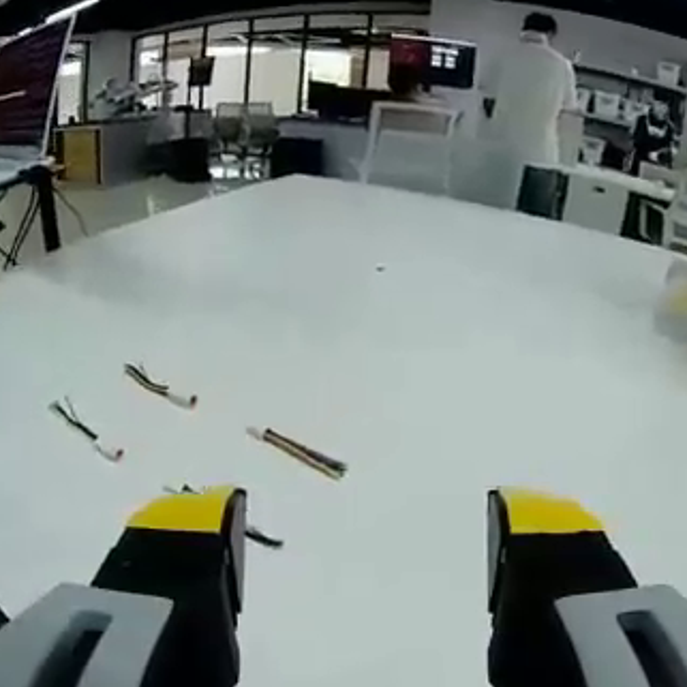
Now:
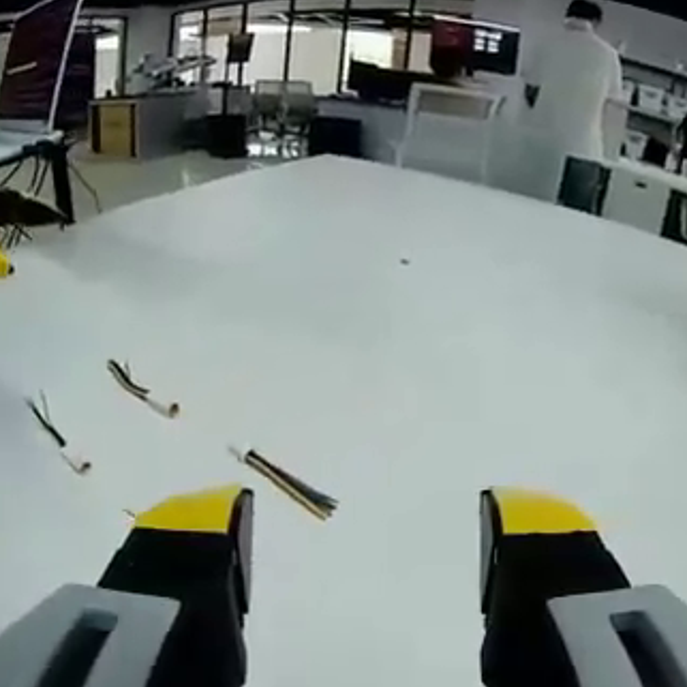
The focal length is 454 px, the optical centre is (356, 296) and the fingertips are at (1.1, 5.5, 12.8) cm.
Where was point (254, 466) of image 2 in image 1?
[272, 442]
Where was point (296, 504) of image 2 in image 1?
[312, 470]
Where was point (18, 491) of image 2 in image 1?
[52, 485]
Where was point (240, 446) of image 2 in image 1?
[258, 426]
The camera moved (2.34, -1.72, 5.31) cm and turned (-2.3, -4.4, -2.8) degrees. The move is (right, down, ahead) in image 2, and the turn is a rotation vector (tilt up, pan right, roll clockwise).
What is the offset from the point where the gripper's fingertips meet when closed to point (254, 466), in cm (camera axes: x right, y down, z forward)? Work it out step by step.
Match in image 1: (272, 442)
Lens distortion: too large to triangulate
Estimated depth: about 27.2 cm
Right of the camera: about -6.6 cm
Down from the camera: about 10.9 cm
Offset = (right, down, depth) - fingertips = (-6.6, 10.9, 27.2) - (1.1, 5.5, 12.8) = (-7.7, 5.4, 14.4) cm
Between the fingers? no
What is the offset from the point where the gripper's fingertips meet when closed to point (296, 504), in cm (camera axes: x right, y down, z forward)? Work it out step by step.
Match in image 1: (312, 470)
Lens distortion: too large to triangulate
Estimated depth: about 24.9 cm
Right of the camera: about -3.6 cm
Down from the camera: about 12.4 cm
Offset = (right, down, depth) - fingertips = (-3.6, 12.4, 24.9) - (1.1, 5.5, 12.8) = (-4.7, 6.9, 12.1) cm
Between the fingers? no
